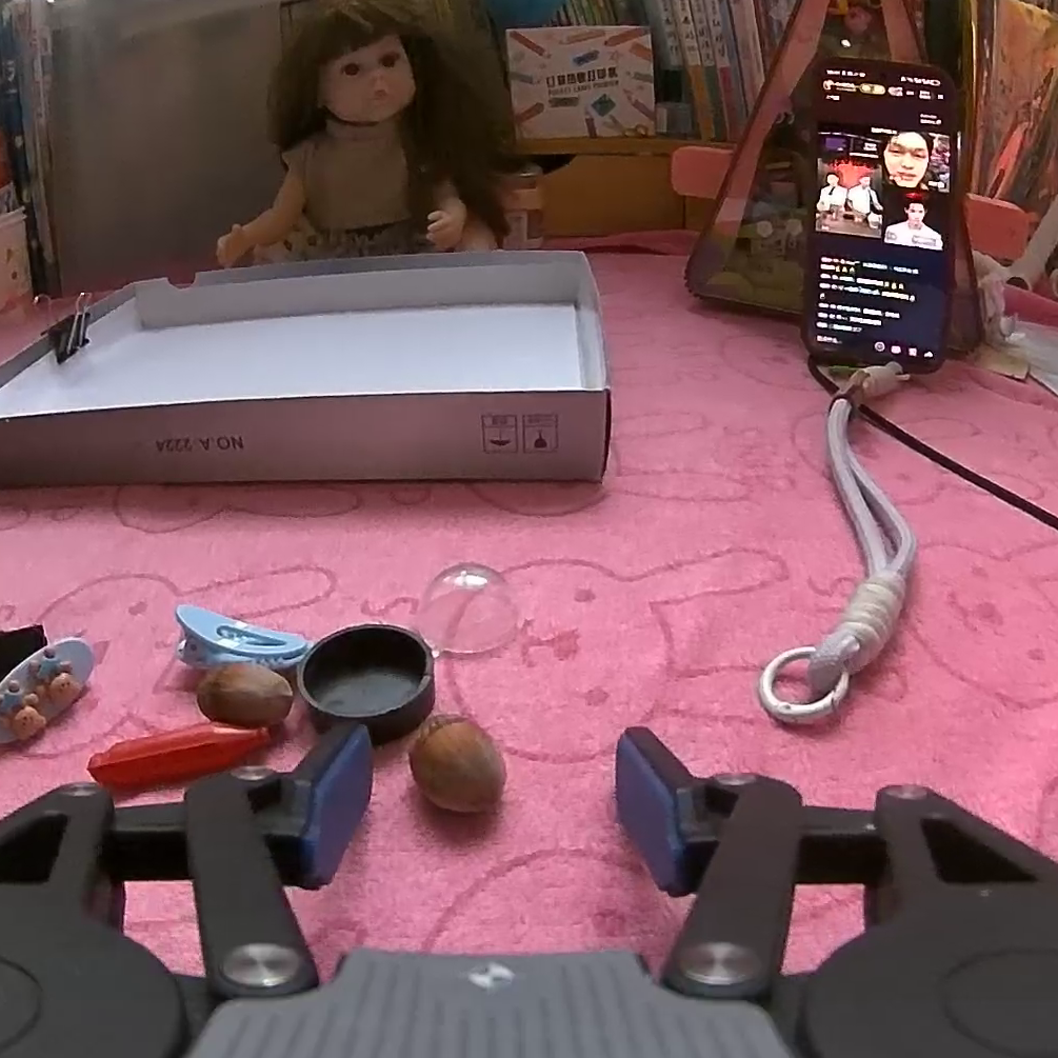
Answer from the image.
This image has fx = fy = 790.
Question: Which side of the nut at column 458, row 760, left or right in the image, would need padding to protect it from a sideways knock against the black clip at column 68, row 336?
Answer: left

Question: Suppose the black cup at column 368, row 683 gets flicked horizontally so it crosses the whole picture before leaving. Does it go left or right?
Answer: right

Question: Is it wrong to say the black clip at column 68, row 336 isn't to the left of the nut at column 458, row 760?
Answer: yes

Question: Sorting the image centre and the blue clip at column 237, row 639 by x ascending, which comes first, the centre or the object?
Answer: the object

Question: Does the black cup at column 368, row 683 appear somewhere other than left of the photo's centre?
Answer: no

